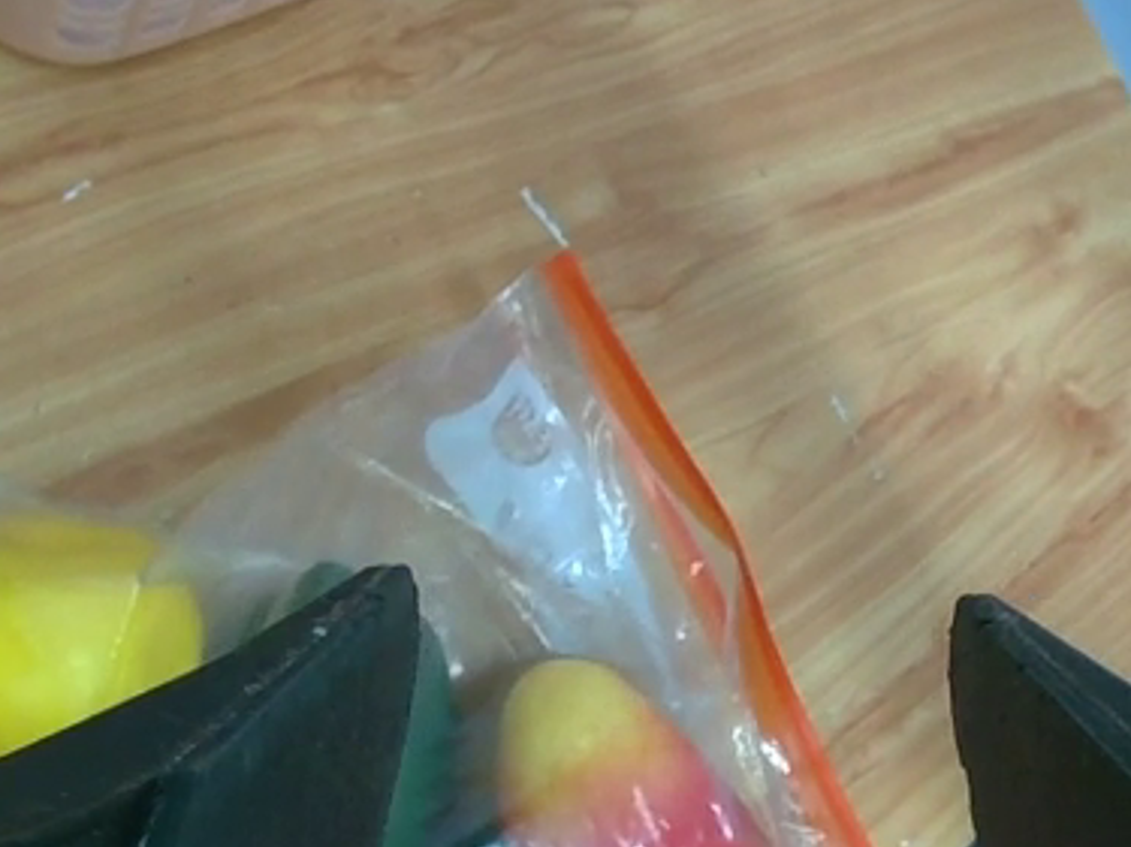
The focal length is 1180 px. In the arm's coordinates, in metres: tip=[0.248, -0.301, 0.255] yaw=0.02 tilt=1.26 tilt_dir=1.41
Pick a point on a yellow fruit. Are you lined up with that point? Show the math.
Yellow fruit: pixel (25, 622)
Where the gripper would land, going straight down: (288, 754)
Gap right in the picture ≈ -0.076 m
Gap up in the picture ≈ 0.018 m
Picture right, in the arm's axes = (cos(yaw), sin(yaw)) = (cos(0.02), sin(0.02)) = (1.000, 0.020)
Picture up, in the arm's axes = (-sin(yaw), cos(yaw)) = (-0.020, 1.000)
Move = gap right × picture right + gap up × picture up = -0.076 × (1.000, 0.020) + 0.018 × (-0.020, 1.000) = (-0.076, 0.016) m
Target = tip + move = (0.248, -0.301) + (-0.076, 0.016) = (0.172, -0.285) m
Distance to move = √((-0.076)² + 0.016²) = 0.078 m
Lined up (within 0.02 m)? 0.078 ≥ 0.02, so no
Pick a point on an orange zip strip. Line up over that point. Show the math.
Orange zip strip: pixel (622, 387)
Where the gripper would land, going straight down: (288, 754)
Gap right in the picture ≈ 0.077 m
Gap up in the picture ≈ 0.116 m
Picture right, in the arm's axes = (cos(yaw), sin(yaw)) = (cos(0.02), sin(0.02)) = (1.000, 0.020)
Picture up, in the arm's axes = (-sin(yaw), cos(yaw)) = (-0.020, 1.000)
Move = gap right × picture right + gap up × picture up = 0.077 × (1.000, 0.020) + 0.116 × (-0.020, 1.000) = (0.075, 0.118) m
Target = tip + move = (0.248, -0.301) + (0.075, 0.118) = (0.323, -0.183) m
Distance to move = √(0.075² + 0.118²) = 0.140 m
Lined up to begin with (within 0.02 m)? 0.140 ≥ 0.02, so no
